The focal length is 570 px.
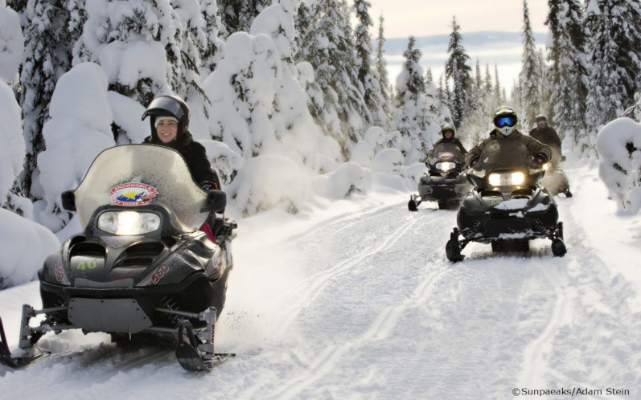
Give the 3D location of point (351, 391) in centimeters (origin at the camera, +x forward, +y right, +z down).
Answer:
(343, 19, 116)

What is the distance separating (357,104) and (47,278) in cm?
2937

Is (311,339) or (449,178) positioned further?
(449,178)

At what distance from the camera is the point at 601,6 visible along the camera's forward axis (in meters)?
36.1

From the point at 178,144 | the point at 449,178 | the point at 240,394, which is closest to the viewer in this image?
the point at 240,394

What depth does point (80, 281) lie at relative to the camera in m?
3.65

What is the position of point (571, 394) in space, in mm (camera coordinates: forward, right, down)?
(3231, 1434, 1115)

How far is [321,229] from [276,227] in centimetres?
107

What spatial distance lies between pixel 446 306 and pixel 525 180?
136 inches

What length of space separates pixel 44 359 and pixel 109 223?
104 cm

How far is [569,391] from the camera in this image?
327cm

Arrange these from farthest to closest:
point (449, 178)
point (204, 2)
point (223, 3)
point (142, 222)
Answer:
point (223, 3) → point (204, 2) → point (449, 178) → point (142, 222)

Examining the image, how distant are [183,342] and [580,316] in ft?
10.7

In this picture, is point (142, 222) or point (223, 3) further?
point (223, 3)

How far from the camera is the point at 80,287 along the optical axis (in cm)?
364

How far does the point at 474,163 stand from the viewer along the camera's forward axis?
351 inches

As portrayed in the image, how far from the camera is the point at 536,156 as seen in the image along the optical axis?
8338 millimetres

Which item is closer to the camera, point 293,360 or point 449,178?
point 293,360

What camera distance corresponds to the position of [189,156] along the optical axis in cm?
535

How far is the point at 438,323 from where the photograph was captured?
4848mm

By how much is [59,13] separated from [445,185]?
10.4m

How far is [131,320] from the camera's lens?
365 centimetres

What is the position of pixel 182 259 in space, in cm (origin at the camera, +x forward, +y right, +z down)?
(394, -96, 41)
